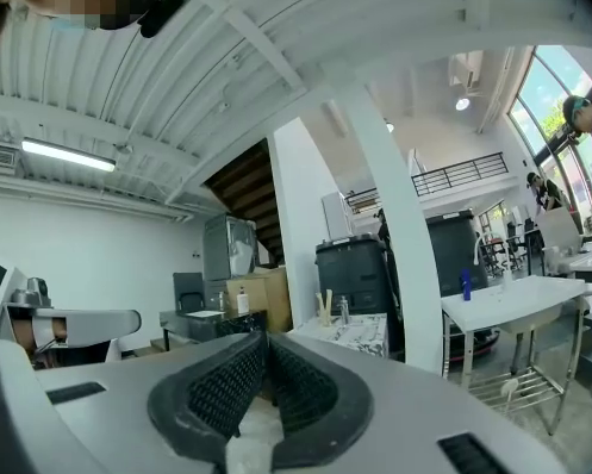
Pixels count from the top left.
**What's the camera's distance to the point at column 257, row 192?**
281.4 cm

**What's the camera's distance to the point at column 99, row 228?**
207.9 cm

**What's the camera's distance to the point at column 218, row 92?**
145.6 cm

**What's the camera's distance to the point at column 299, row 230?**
177.7 cm

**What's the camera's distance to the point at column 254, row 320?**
124.0 cm

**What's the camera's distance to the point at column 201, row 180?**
243.4 cm

